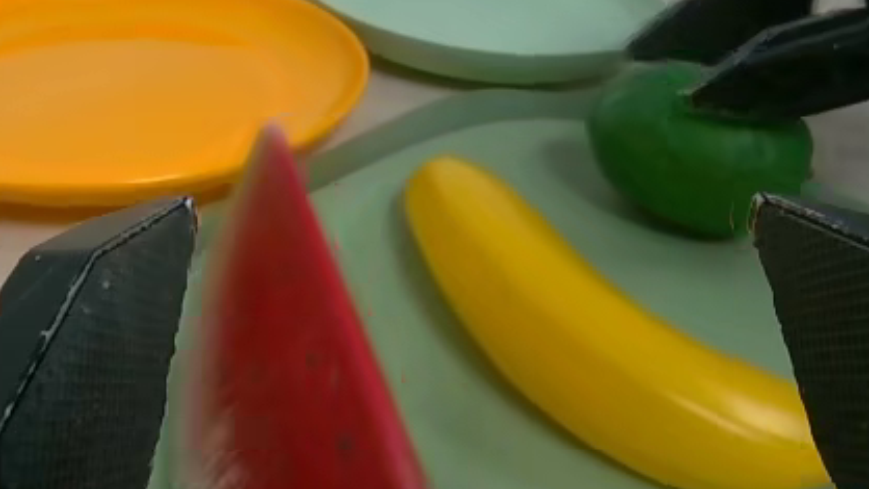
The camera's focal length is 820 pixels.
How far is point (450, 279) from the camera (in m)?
0.22
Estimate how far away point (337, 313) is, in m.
0.14
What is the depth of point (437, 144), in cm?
32.2
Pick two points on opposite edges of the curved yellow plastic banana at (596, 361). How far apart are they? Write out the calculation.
Physical size: about 3.4 cm
Endpoints: (556, 420), (637, 304)
Size in the image = sqrt((637 - 556)^2 + (420 - 304)^2) = 141 px
